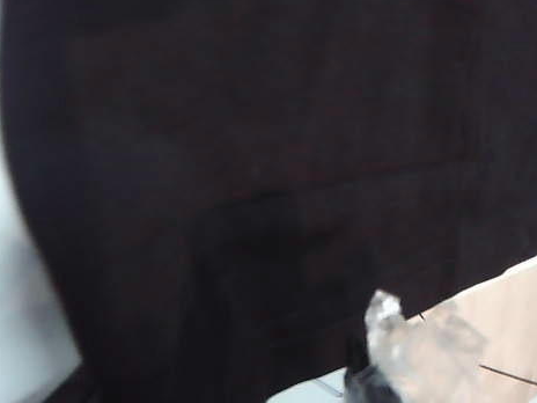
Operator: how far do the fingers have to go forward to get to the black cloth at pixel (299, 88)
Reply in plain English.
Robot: Measured along the approach axis, the fingertips are short of the black cloth at pixel (299, 88) by 4.5 centimeters.
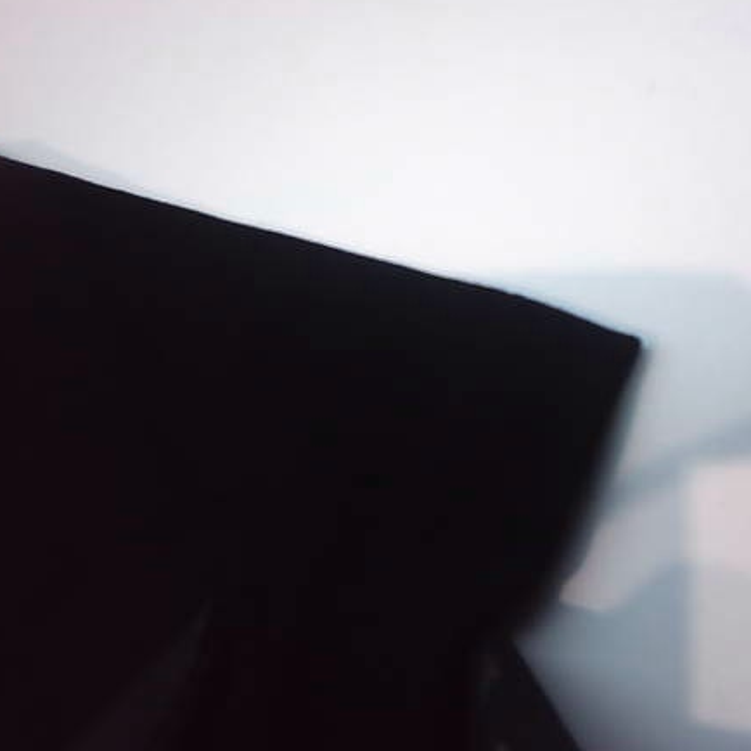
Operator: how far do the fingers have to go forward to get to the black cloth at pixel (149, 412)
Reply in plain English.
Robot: Measured along the approach axis, the fingertips are short of the black cloth at pixel (149, 412) by 4.6 centimeters.
